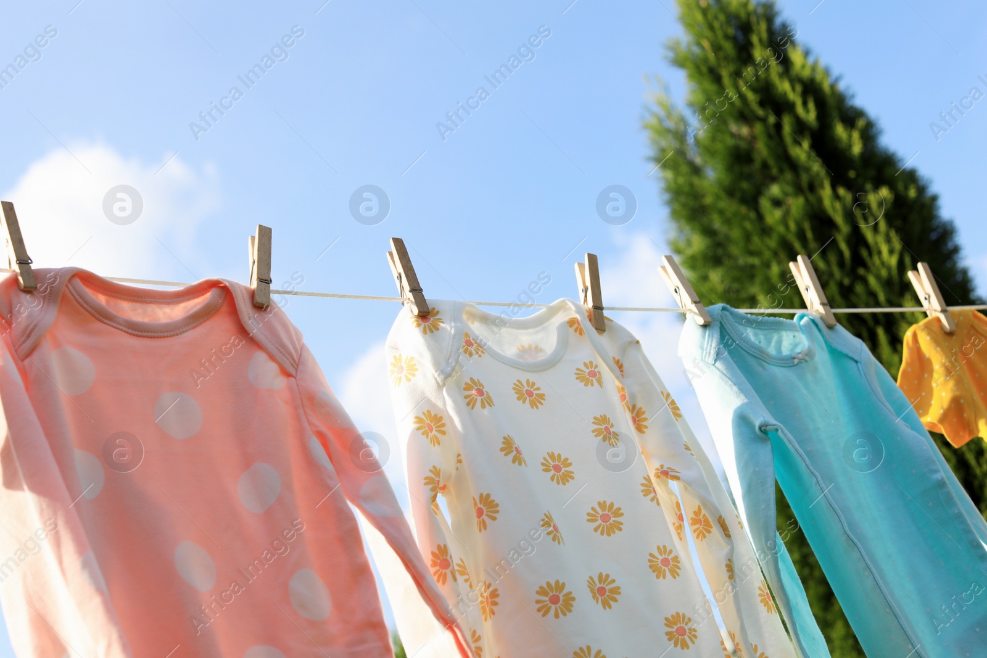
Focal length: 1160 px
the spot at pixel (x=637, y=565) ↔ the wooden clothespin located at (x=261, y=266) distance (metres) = 0.406
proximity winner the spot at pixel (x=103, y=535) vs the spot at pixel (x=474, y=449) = spot at pixel (x=103, y=535)
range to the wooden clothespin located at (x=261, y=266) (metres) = 0.970
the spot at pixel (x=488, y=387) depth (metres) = 1.030
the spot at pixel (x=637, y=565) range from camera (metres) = 0.988
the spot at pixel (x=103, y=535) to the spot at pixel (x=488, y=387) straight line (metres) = 0.357
